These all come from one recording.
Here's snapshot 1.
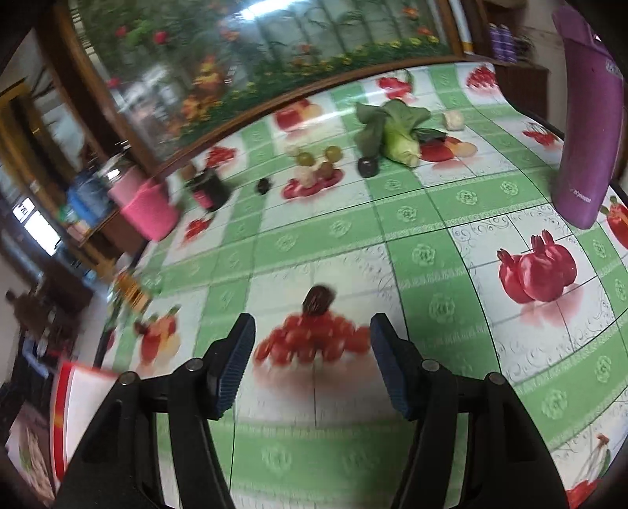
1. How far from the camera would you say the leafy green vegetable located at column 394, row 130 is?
Approximately 246 millimetres
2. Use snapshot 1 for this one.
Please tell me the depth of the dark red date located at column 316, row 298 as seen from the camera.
Approximately 174 millimetres
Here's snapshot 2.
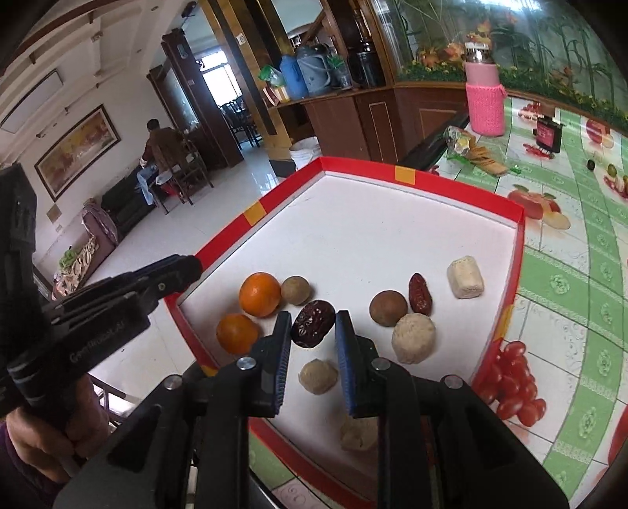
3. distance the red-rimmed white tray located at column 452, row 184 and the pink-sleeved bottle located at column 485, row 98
Approximately 273 millimetres
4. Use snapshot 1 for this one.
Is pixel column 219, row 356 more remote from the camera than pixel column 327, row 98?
No
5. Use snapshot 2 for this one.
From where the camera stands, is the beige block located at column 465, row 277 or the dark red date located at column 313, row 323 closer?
The dark red date
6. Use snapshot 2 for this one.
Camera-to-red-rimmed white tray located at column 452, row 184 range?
Approximately 203 millimetres
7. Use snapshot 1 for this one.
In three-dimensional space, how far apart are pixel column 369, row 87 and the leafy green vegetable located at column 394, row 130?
Approximately 179 millimetres
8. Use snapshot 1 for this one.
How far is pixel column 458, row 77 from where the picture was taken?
Approximately 290 millimetres
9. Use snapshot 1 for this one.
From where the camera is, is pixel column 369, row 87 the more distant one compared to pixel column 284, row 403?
Yes
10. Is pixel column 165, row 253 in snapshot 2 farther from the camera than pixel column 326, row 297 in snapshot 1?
Yes
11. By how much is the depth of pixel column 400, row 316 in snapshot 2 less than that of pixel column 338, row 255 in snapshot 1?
74 millimetres
